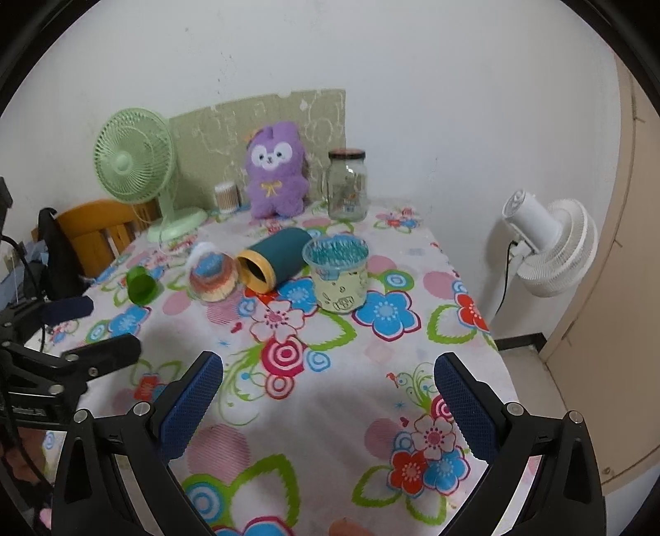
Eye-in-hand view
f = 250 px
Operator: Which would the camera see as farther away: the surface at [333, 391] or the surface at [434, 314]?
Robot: the surface at [434, 314]
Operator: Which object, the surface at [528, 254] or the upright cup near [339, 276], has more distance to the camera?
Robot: the surface at [528, 254]
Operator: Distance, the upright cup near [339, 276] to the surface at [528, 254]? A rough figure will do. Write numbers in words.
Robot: fifty-eight centimetres
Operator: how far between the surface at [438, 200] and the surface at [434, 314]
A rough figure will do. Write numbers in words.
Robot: forty-five centimetres
